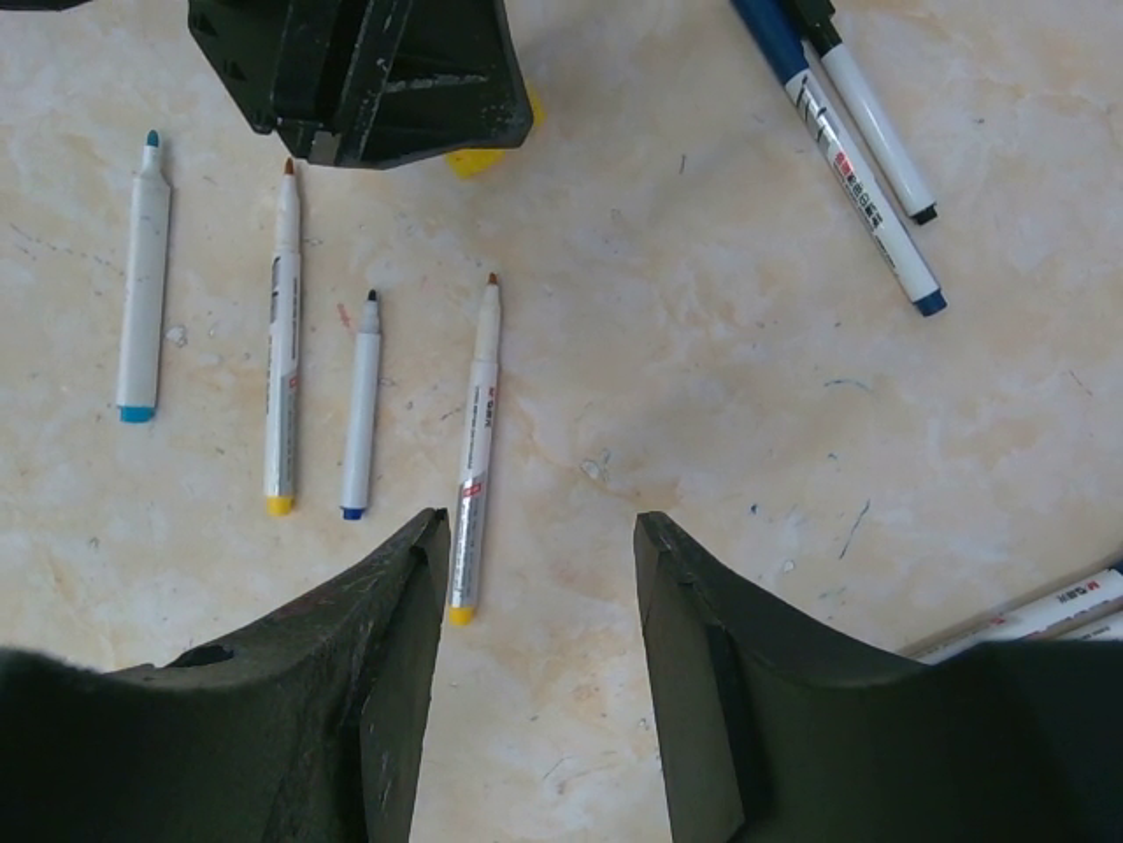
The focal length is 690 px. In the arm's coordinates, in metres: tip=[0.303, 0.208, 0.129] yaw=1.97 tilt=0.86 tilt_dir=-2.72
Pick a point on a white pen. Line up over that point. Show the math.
White pen: pixel (137, 369)
Spot straight below the gripper: (554, 476)
Gap right in the picture ≈ -0.160 m
Gap up in the picture ≈ 0.040 m
Picture right, in the arm's axes = (cos(yaw), sin(yaw)) = (cos(1.97), sin(1.97)) = (-0.389, 0.921)
Picture up, in the arm's axes = (-sin(yaw), cos(yaw)) = (-0.921, -0.389)
Move = gap right × picture right + gap up × picture up = -0.160 × (-0.389, 0.921) + 0.040 × (-0.921, -0.389) = (0.025, -0.163) m
Goal = tip + move = (0.303, 0.208) + (0.025, -0.163) = (0.328, 0.045) m
Distance to move = √(0.025² + (-0.163)²) = 0.165 m
Lined up already (within 0.02 m)? 0.165 ≥ 0.02, so no
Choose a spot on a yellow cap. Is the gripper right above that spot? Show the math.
Yellow cap: pixel (274, 504)
Spot straight below the gripper: (554, 476)
Gap right in the picture ≈ -0.107 m
Gap up in the picture ≈ -0.011 m
Picture right, in the arm's axes = (cos(yaw), sin(yaw)) = (cos(1.97), sin(1.97)) = (-0.389, 0.921)
Picture up, in the arm's axes = (-sin(yaw), cos(yaw)) = (-0.921, -0.389)
Move = gap right × picture right + gap up × picture up = -0.107 × (-0.389, 0.921) + (-0.011) × (-0.921, -0.389) = (0.052, -0.094) m
Goal = tip + move = (0.303, 0.208) + (0.052, -0.094) = (0.355, 0.114) m
Distance to move = √(0.052² + (-0.094)²) = 0.107 m
Lined up (within 0.02 m)? 0.107 ≥ 0.02, so no
